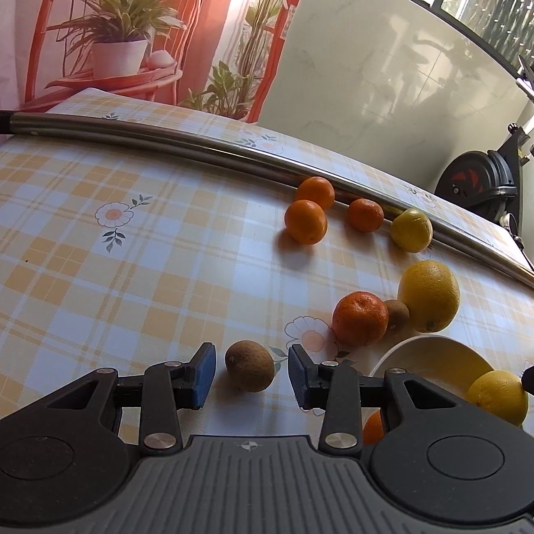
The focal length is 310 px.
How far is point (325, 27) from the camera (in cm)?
90.8
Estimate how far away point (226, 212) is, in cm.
26.0
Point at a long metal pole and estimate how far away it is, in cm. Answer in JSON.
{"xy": [173, 137], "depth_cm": 28.0}
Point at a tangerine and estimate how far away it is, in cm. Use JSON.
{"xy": [359, 317], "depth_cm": 18.7}
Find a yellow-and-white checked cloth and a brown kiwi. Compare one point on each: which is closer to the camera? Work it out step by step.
Yellow-and-white checked cloth: at (92, 267), depth ≈ 18.8 cm
Brown kiwi: at (249, 366), depth ≈ 15.3 cm
Depths: 15.3 < 18.8
Closer to the camera: brown kiwi
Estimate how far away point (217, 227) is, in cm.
24.5
